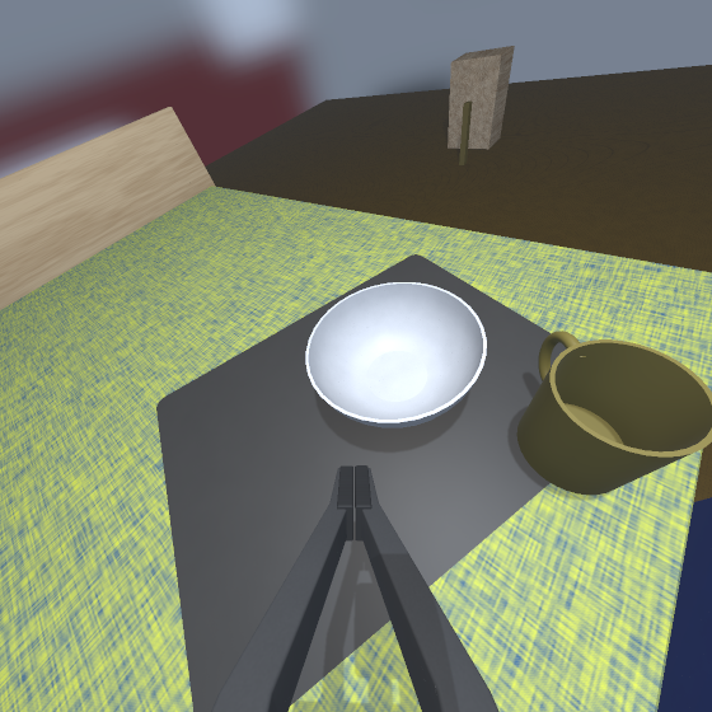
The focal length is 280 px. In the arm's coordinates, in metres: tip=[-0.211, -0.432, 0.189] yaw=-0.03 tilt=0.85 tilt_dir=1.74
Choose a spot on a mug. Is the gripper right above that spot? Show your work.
Mug: at (614, 407)
Spot straight below the gripper: (386, 519)
Offset right in the picture ≈ 0.206 m
Offset up in the picture ≈ 0.074 m
Picture right, in the arm's axes = (cos(yaw), sin(yaw)) = (cos(-0.03), sin(-0.03)) = (1.000, -0.030)
Picture up, in the arm's axes = (-sin(yaw), cos(yaw)) = (0.030, 1.000)
Move = offset right × picture right + offset up × picture up = 0.206 × (1.000, -0.030) + 0.074 × (0.030, 1.000) = (0.208, 0.068) m
Goal = tip + move = (-0.211, -0.432) + (0.208, 0.068) = (-0.003, -0.364) m
Distance to move = √(0.208² + 0.068²) = 0.219 m
Lined up (within 0.02 m)? 0.219 ≥ 0.02, so no
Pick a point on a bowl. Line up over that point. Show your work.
Bowl: at (396, 354)
Spot straight below the gripper: (386, 519)
Offset right in the picture ≈ 0.026 m
Offset up in the picture ≈ 0.180 m
Picture right, in the arm's axes = (cos(yaw), sin(yaw)) = (cos(-0.03), sin(-0.03)) = (1.000, -0.030)
Picture up, in the arm's axes = (-sin(yaw), cos(yaw)) = (0.030, 1.000)
Move = offset right × picture right + offset up × picture up = 0.026 × (1.000, -0.030) + 0.180 × (0.030, 1.000) = (0.031, 0.179) m
Goal = tip + move = (-0.211, -0.432) + (0.031, 0.179) = (-0.180, -0.253) m
Distance to move = √(0.031² + 0.179²) = 0.182 m
Lined up already (within 0.02 m)? 0.182 ≥ 0.02, so no
